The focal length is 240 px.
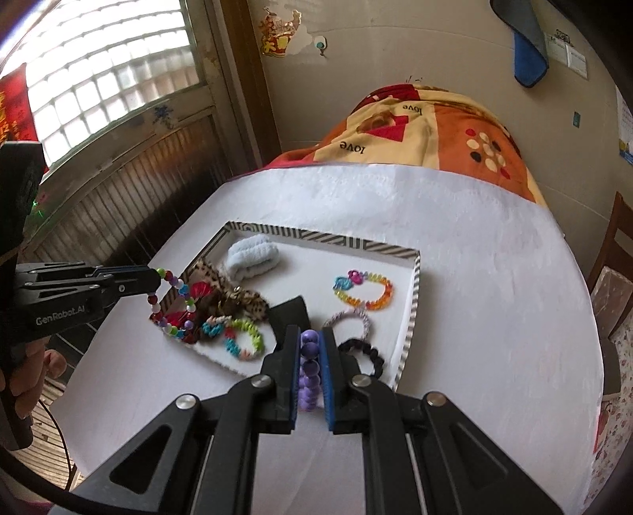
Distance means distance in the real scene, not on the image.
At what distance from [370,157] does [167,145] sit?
1.632 feet

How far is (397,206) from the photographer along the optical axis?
1.243 feet

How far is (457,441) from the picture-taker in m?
0.051

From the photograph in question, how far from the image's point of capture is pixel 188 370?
0.273 m

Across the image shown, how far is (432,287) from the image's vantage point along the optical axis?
11.96 inches

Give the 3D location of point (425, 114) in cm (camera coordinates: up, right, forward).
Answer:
(40.3, 30.8, 47.5)

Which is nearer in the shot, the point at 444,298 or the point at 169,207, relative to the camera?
the point at 444,298

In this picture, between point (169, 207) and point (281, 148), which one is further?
point (281, 148)

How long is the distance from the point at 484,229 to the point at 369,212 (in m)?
0.208

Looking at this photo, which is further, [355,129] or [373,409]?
[355,129]

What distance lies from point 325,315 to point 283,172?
1.093 feet

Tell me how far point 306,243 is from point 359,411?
32.9 cm

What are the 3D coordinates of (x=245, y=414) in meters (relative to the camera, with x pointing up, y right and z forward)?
(-0.043, -0.018, 0.062)

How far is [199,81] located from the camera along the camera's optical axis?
486 millimetres

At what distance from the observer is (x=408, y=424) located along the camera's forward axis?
62 millimetres

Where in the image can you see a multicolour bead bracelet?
(170, 301)

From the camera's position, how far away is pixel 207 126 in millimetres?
576

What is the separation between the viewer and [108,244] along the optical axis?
42.3cm
